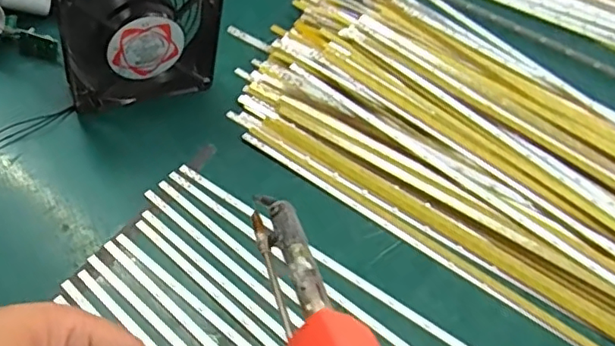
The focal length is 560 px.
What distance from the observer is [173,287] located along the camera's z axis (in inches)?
14.46

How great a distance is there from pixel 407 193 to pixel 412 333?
0.106m

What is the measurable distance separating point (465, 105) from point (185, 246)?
0.249 metres

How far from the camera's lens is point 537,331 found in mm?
417

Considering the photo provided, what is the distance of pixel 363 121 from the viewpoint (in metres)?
0.466

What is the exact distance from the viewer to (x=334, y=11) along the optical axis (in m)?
0.541

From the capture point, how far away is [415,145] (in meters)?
0.459

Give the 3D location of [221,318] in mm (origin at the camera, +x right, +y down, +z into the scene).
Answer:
(-57, 94, 362)

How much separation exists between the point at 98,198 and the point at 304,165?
163 millimetres

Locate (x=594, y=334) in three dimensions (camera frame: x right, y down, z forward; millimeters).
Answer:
(180, 105, 422)

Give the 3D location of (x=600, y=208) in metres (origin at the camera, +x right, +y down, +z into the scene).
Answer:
(0.197, 0.024, 0.449)

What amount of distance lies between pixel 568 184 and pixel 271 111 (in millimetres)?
221

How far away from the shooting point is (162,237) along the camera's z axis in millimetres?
384

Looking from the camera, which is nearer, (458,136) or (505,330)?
(505,330)

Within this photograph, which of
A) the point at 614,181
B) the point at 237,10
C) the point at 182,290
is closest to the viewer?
the point at 182,290

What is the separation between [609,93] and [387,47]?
21.7 centimetres

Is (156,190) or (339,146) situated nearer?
(156,190)

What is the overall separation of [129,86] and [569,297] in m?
0.355

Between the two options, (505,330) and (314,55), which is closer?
(505,330)

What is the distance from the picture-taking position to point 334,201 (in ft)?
1.447

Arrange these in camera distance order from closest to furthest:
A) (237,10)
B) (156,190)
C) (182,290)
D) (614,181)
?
(182,290) → (156,190) → (614,181) → (237,10)

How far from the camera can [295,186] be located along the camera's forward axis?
17.36 inches

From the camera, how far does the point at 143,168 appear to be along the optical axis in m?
0.413
